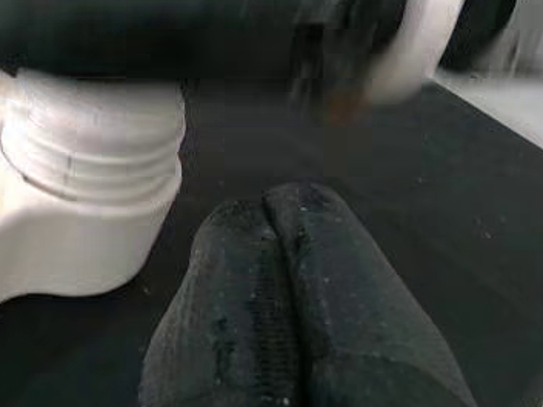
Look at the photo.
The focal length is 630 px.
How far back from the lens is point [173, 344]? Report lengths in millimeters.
About 66 mm.
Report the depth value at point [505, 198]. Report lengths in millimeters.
About 439 mm.
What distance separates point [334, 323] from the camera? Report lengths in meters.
About 0.065 m.
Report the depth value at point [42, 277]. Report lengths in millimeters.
About 218 mm.
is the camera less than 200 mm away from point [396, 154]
No.
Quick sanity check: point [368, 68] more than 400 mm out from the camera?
No.
